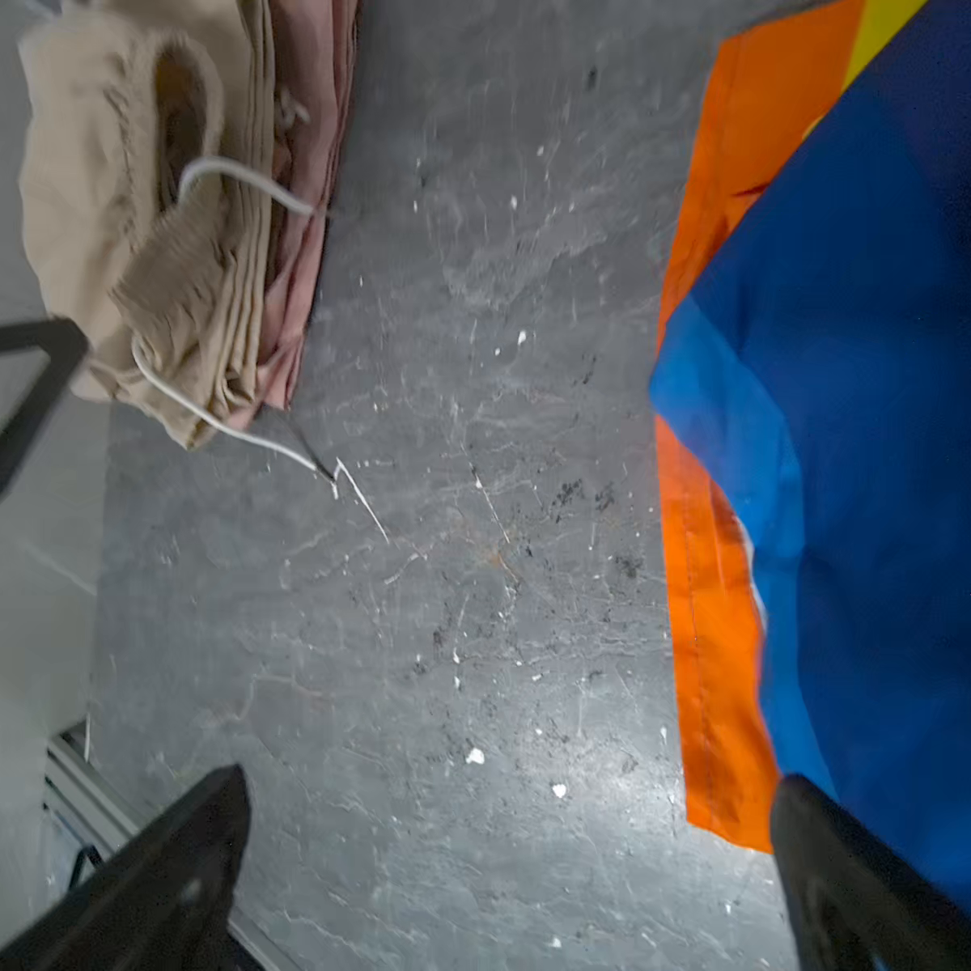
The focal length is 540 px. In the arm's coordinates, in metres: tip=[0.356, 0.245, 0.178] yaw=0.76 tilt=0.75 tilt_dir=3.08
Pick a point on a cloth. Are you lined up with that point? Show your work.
Cloth: at (146, 75)
Where the gripper would land if it went straight down: (712, 633)
Offset right in the image: about -0.261 m
Offset up in the image: about 0.266 m
Image right, in the arm's axes = (cos(yaw), sin(yaw)) = (cos(0.76), sin(0.76)) = (0.725, 0.689)
Image up, in the arm's axes = (-sin(yaw), cos(yaw)) = (-0.689, 0.725)
Move = offset right * image right + offset up * image up = -0.261 * (0.725, 0.689) + 0.266 * (-0.689, 0.725) = (-0.372, 0.013) m
Goal = tip + move = (0.356, 0.245) + (-0.372, 0.013) = (-0.016, 0.258) m
Length of the move = sqrt((-0.372)^2 + 0.013^2) = 0.372 m
Lined up (within 0.02 m)? 0.372 >= 0.02, so no
